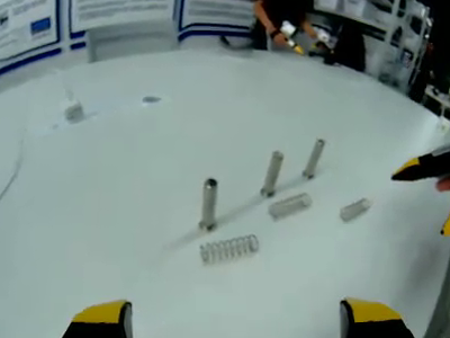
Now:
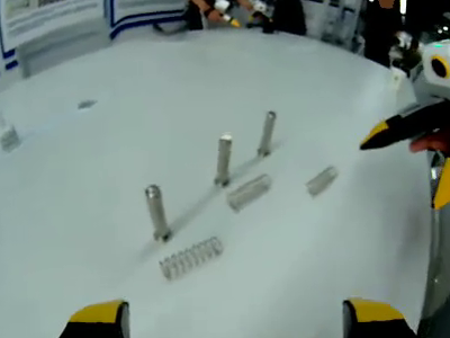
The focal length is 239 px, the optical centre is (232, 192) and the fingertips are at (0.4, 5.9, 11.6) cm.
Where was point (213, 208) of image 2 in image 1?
[255, 213]
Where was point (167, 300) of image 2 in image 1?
[200, 282]
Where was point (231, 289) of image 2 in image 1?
[258, 282]
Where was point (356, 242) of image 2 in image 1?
[375, 267]
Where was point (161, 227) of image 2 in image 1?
[208, 217]
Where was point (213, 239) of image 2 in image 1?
[251, 236]
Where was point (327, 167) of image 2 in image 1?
[362, 199]
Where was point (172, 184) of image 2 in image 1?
[223, 185]
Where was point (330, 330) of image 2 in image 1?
[334, 337]
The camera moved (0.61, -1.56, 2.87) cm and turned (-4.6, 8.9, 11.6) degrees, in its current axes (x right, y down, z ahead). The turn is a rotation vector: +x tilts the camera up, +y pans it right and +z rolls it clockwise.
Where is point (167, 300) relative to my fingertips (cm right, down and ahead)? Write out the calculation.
Same point in image 1: (200, 282)
Lens distortion: too large to triangulate
Depth ≈ 16.5 cm
Right of the camera ≈ -5.0 cm
Down from the camera ≈ 8.2 cm
Offset = (right, down, depth) - fingertips = (-5.0, 8.2, 16.5) - (0.4, 5.9, 11.6) = (-5.4, 2.3, 4.9) cm
Between the fingers? no
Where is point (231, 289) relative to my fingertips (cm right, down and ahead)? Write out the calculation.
Same point in image 1: (258, 282)
Lens distortion: small
Corrected for the turn = (258, 282) rotated by (4.6, -8.9, -11.6) degrees = (236, 257)
Disparity in y = 257 - 289 = -32 px
Pixels from centre = 257 - 192 = 65 px
Depth = (focal length · move down - pixels from centre · move ahead) / disparity = (239 · (-1.56) - 65 · 2.87) / (-32) = (-372.84 - 186.55) / (-32) = -559.39 / (-32) = 17.5 cm
Right of the camera ≈ -0.1 cm
Down from the camera ≈ 7.5 cm
Offset = (right, down, depth) - fingertips = (-0.1, 7.5, 17.5) - (0.4, 5.9, 11.6) = (-0.5, 1.6, 5.9) cm
Between the fingers? no
